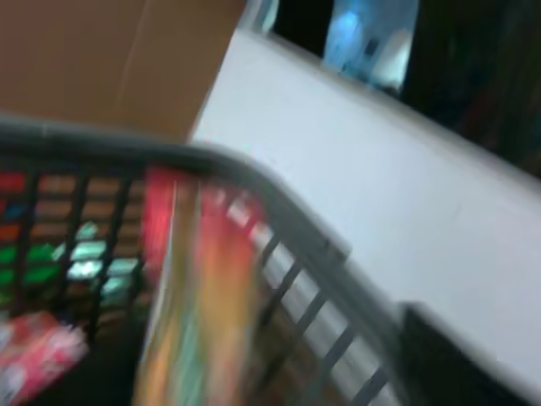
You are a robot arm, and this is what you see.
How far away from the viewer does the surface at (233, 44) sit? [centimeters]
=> 93.0 centimeters
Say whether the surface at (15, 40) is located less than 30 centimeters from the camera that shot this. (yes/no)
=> no
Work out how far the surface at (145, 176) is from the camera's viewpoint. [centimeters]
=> 32.4 centimeters
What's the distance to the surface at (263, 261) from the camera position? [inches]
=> 12.8 inches
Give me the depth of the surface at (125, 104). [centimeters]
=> 89.8 centimeters
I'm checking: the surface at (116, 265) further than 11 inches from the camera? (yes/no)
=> yes
